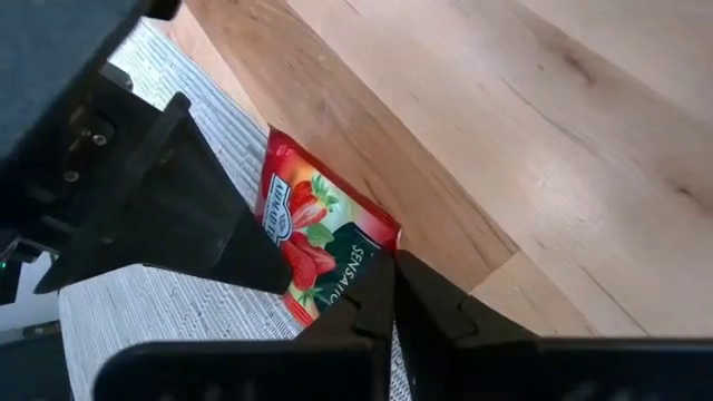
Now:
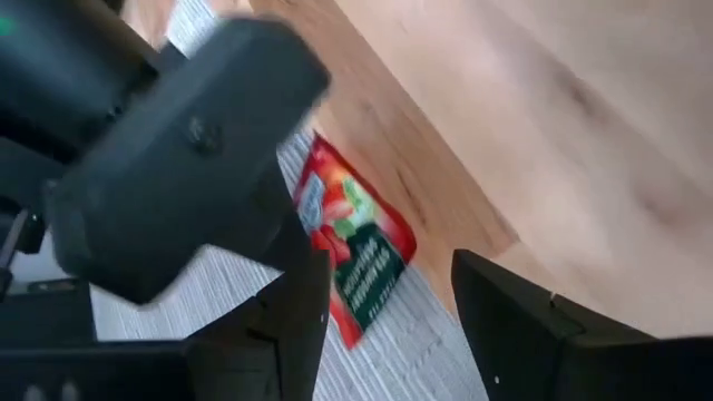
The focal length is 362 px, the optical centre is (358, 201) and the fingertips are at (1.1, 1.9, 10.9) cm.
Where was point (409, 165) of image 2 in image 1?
[375, 169]
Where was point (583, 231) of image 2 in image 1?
[598, 231]
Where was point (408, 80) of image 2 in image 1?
[365, 70]
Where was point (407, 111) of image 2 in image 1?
[367, 105]
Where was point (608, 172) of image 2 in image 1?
[622, 150]
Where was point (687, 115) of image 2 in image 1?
out of view
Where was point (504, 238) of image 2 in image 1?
[499, 250]
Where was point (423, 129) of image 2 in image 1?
[388, 125]
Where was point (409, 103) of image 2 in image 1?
[368, 95]
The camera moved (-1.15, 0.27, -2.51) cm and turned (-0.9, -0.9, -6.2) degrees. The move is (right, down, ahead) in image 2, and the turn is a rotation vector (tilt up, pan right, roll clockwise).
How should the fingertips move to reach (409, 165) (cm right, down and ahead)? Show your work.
In image 1: (375, 169)
Lens distortion: small
Without the rotation = (375, 169) rotated by (0.9, 0.9, 6.2) degrees = (384, 166)
Disparity in x = 384 − 409 = -25 px
Pixels from centre = 384 − 358 = 26 px
Depth = (focal length × move right − pixels from centre × move ahead) ÷ disparity = (362 × (-1.15) − 26 × (-2.51)) ÷ (-25) = (-416.3 − (-65.26)) ÷ (-25) = -351.04 ÷ (-25) = 14.0 cm
Right of the camera = (x − centre x) × depth ÷ focal length = (409 − 358) × 14.0 ÷ 362 = 2.0 cm
Down from the camera = (y − centre y) × depth ÷ focal length = (165 − 201) × 14.0 ÷ 362 = -1.4 cm
From the fingertips = (right, down, depth) − fingertips = (2.0, -1.4, 14.0) − (1.1, 1.9, 10.9) = (0.9, -3.3, 3.1) cm
Between the fingers? no
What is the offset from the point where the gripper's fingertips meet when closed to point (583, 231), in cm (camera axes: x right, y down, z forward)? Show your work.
In image 1: (598, 231)
Lens distortion: small
Without the rotation = (598, 231) rotated by (0.9, 0.9, 6.2) degrees = (601, 252)
Disparity in y = 252 − 231 = 21 px
Pixels from centre = 252 − 201 = 51 px
Depth = (focal length × move down − pixels from centre × move ahead) ÷ disparity = (362 × 0.27 − 51 × (-2.51)) ÷ 21 = (97.74 − (-128.01)) ÷ 21 = 225.75 ÷ 21 = 10.8 cm
Right of the camera = (x − centre x) × depth ÷ focal length = (583 − 358) × 10.8 ÷ 362 = 6.7 cm
Down from the camera = (y − centre y) × depth ÷ focal length = (231 − 201) × 10.8 ÷ 362 = 0.9 cm
From the fingertips = (right, down, depth) − fingertips = (6.7, 0.9, 10.8) − (1.1, 1.9, 10.9) = (5.6, -1.0, -0.1) cm
Between the fingers? no
